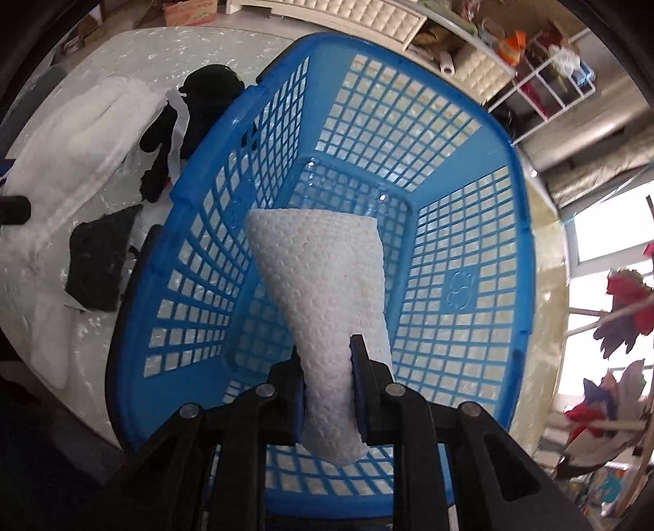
How much farther away does the spot at pixel 399,324 sit than the spot at pixel 505,250 (inches)? Digits only.
=> 2.9
distance from camera to the spot at pixel 375,115 (inches)? Digits only.
=> 6.6
Tell me the distance from the viewpoint to the black garment at 195,106. (Unit: inches) Digits only.
=> 5.9
How far is the spot at pixel 166,144 from me, looking through this camera (inches)? Digits only.
=> 6.2
So how far away from us is the blue plastic basket at 462,286 in this picture (inches)? Digits only.
=> 6.4
Is it the spot at pixel 259,488 or the spot at pixel 518,169 that's closer to the camera?
=> spot at pixel 259,488
